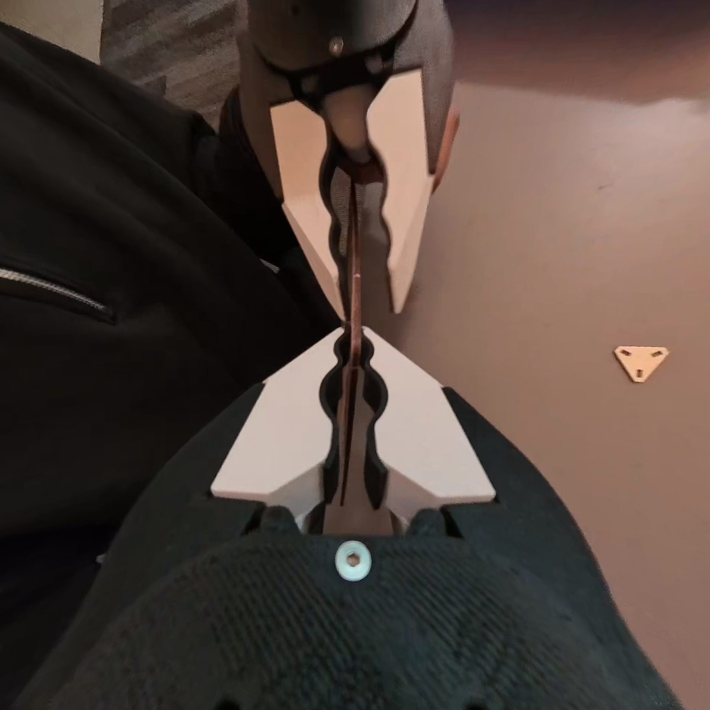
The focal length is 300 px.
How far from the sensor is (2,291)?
15.9 centimetres

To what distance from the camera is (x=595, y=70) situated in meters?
0.235

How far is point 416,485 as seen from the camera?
2.58 inches

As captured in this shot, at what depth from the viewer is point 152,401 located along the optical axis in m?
0.229

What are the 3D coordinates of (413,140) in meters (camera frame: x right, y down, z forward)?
(0.026, -0.094, 0.131)

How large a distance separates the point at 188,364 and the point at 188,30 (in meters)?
2.151

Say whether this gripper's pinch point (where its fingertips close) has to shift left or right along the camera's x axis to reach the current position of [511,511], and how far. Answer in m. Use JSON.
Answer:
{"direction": "right", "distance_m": 0.032}

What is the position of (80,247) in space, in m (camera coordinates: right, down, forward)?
(-0.183, -0.072, 0.198)

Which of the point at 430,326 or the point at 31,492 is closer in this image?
the point at 31,492

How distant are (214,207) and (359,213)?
158 millimetres

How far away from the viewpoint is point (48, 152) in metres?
0.188

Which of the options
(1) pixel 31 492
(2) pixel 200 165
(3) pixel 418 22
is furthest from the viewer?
(2) pixel 200 165

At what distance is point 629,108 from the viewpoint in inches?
8.93

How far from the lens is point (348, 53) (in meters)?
0.125

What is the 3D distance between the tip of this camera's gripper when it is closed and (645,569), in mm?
291

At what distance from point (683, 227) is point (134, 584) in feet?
1.131

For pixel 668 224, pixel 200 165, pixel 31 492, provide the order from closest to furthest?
pixel 31 492 → pixel 668 224 → pixel 200 165

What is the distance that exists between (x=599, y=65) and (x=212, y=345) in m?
0.392

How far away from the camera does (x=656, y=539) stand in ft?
0.730

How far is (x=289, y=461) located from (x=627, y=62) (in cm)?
36.8

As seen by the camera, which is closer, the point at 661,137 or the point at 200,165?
the point at 661,137

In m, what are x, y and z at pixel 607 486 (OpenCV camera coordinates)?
(0.199, 0.104, 0.235)

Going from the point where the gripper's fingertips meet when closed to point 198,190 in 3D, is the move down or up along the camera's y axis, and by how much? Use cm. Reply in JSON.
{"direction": "up", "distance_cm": 15.7}

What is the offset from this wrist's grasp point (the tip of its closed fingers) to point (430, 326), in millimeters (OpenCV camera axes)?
(74, -14, 142)

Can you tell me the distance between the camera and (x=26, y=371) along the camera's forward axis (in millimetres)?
170

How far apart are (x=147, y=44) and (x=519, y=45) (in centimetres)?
235.2
